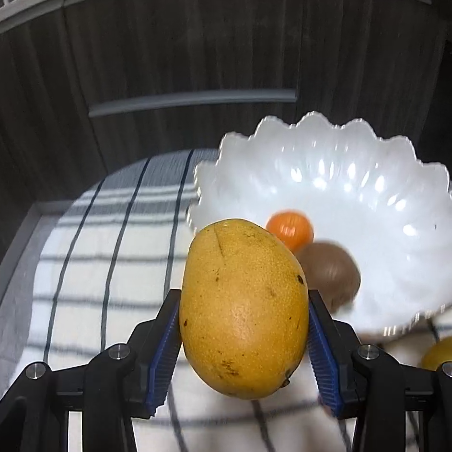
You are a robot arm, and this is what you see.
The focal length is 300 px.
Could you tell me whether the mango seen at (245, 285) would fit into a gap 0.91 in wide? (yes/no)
No.

